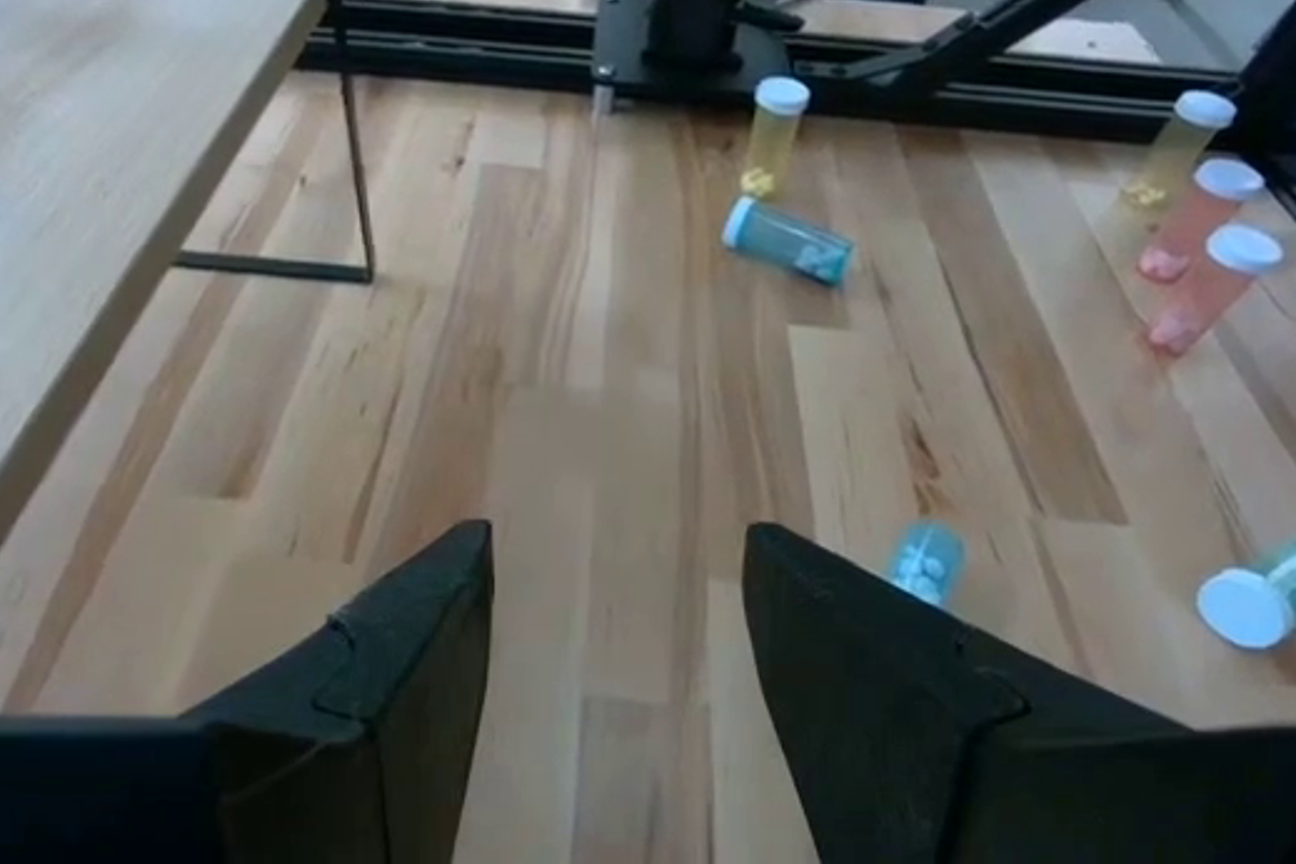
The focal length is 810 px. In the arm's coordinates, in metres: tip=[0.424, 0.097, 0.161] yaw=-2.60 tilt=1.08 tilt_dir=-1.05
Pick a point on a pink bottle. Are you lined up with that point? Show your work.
Pink bottle: pixel (1229, 181)
Going straight down, the gripper lands: below the image
Offset right in the image ≈ 0.319 m
Offset up in the image ≈ 0.286 m
Image right, in the arm's axes = (cos(yaw), sin(yaw)) = (cos(-2.60), sin(-2.60)) = (-0.857, -0.516)
Image up, in the arm's axes = (-sin(yaw), cos(yaw)) = (0.516, -0.857)
Move = offset right · image right + offset up · image up = 0.319 · (-0.857, -0.516) + 0.286 · (0.516, -0.857) = (-0.126, -0.410) m
New position = tip + move = (0.424, 0.097) + (-0.126, -0.410) = (0.298, -0.313) m
Length of the move = √((-0.126)² + (-0.410)²) = 0.429 m
Lined up (within 0.02 m)? 0.429 ≥ 0.02, so no
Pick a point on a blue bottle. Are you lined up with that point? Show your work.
Blue bottle: pixel (930, 560)
Going straight down, the gripper lands: below the image
Offset right in the image ≈ 0.130 m
Offset up in the image ≈ 0.099 m
Image right, in the arm's axes = (cos(yaw), sin(yaw)) = (cos(-2.60), sin(-2.60)) = (-0.857, -0.516)
Image up, in the arm's axes = (-sin(yaw), cos(yaw)) = (0.516, -0.857)
Move = offset right · image right + offset up · image up = 0.130 · (-0.857, -0.516) + 0.099 · (0.516, -0.857) = (-0.060, -0.152) m
New position = tip + move = (0.424, 0.097) + (-0.060, -0.152) = (0.364, -0.055) m
Length of the move = √((-0.060)² + (-0.152)²) = 0.163 m
Lined up (within 0.02 m)? 0.163 ≥ 0.02, so no
